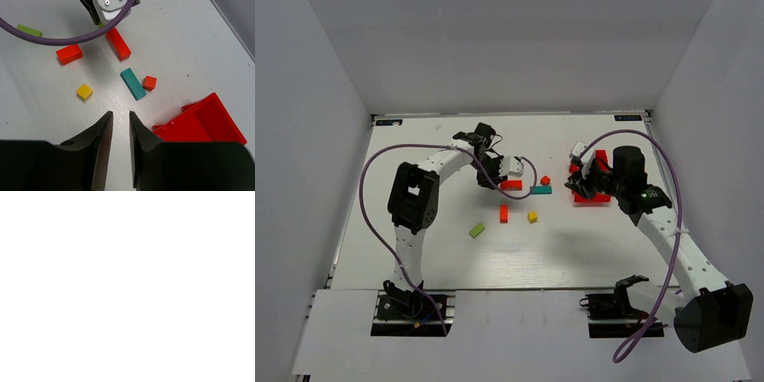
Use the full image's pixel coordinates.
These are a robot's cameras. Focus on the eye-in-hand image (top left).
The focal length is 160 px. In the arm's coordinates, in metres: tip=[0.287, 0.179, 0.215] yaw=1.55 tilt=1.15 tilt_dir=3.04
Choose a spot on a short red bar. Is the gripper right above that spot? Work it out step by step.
Short red bar: pixel (68, 54)
Where the gripper would land: (107, 127)
Gap right in the picture ~ -0.092 m
Gap up in the picture ~ 0.153 m
Picture right, in the arm's axes = (cos(yaw), sin(yaw)) = (cos(1.55), sin(1.55)) = (0.021, 1.000)
Picture up, in the arm's axes = (-sin(yaw), cos(yaw)) = (-1.000, 0.021)
Move = gap right * picture right + gap up * picture up = -0.092 * (0.021, 1.000) + 0.153 * (-1.000, 0.021) = (-0.155, -0.089) m
Target = tip + move = (0.287, 0.179) + (-0.155, -0.089) = (0.132, 0.090) m
Length of the move = sqrt((-0.155)**2 + (-0.089)**2) = 0.179 m
Lined up (within 0.02 m)? 0.179 >= 0.02, so no
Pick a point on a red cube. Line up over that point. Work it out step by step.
Red cube: pixel (149, 83)
Where the gripper would land: (107, 127)
Gap right in the picture ~ 0.089 m
Gap up in the picture ~ 0.100 m
Picture right, in the arm's axes = (cos(yaw), sin(yaw)) = (cos(1.55), sin(1.55)) = (0.021, 1.000)
Picture up, in the arm's axes = (-sin(yaw), cos(yaw)) = (-1.000, 0.021)
Move = gap right * picture right + gap up * picture up = 0.089 * (0.021, 1.000) + 0.100 * (-1.000, 0.021) = (-0.098, 0.091) m
Target = tip + move = (0.287, 0.179) + (-0.098, 0.091) = (0.189, 0.270) m
Length of the move = sqrt((-0.098)**2 + 0.091**2) = 0.134 m
Already lined up (within 0.02 m)? 0.134 >= 0.02, so no
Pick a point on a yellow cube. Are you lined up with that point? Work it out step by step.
Yellow cube: pixel (84, 90)
Where the gripper would land: (107, 127)
Gap right in the picture ~ -0.053 m
Gap up in the picture ~ 0.073 m
Picture right, in the arm's axes = (cos(yaw), sin(yaw)) = (cos(1.55), sin(1.55)) = (0.021, 1.000)
Picture up, in the arm's axes = (-sin(yaw), cos(yaw)) = (-1.000, 0.021)
Move = gap right * picture right + gap up * picture up = -0.053 * (0.021, 1.000) + 0.073 * (-1.000, 0.021) = (-0.074, -0.051) m
Target = tip + move = (0.287, 0.179) + (-0.074, -0.051) = (0.213, 0.128) m
Length of the move = sqrt((-0.074)**2 + (-0.051)**2) = 0.090 m
Lined up (within 0.02 m)? 0.090 >= 0.02, so no
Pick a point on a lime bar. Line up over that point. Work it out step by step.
Lime bar: pixel (30, 30)
Where the gripper would land: (107, 127)
Gap right in the picture ~ -0.182 m
Gap up in the picture ~ 0.208 m
Picture right, in the arm's axes = (cos(yaw), sin(yaw)) = (cos(1.55), sin(1.55)) = (0.021, 1.000)
Picture up, in the arm's axes = (-sin(yaw), cos(yaw)) = (-1.000, 0.021)
Move = gap right * picture right + gap up * picture up = -0.182 * (0.021, 1.000) + 0.208 * (-1.000, 0.021) = (-0.212, -0.178) m
Target = tip + move = (0.287, 0.179) + (-0.212, -0.178) = (0.075, 0.001) m
Length of the move = sqrt((-0.212)**2 + (-0.178)**2) = 0.277 m
Already lined up (within 0.02 m)? 0.277 >= 0.02, so no
